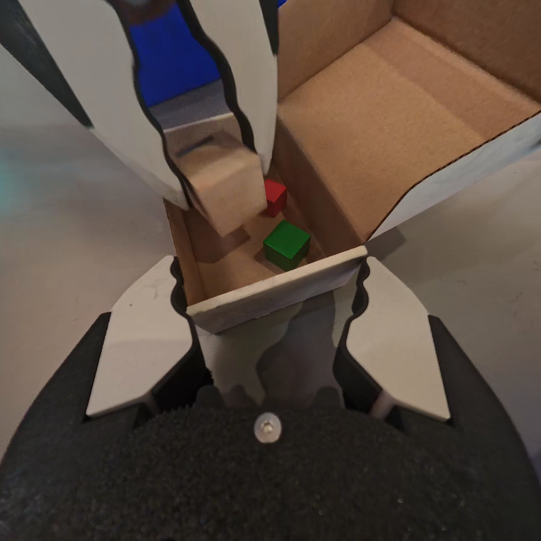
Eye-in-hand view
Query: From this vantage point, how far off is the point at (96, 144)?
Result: 25.8 cm
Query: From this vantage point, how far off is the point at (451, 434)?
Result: 5.2 cm
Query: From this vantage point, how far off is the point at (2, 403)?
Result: 14.8 cm
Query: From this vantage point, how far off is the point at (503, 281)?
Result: 16.9 cm
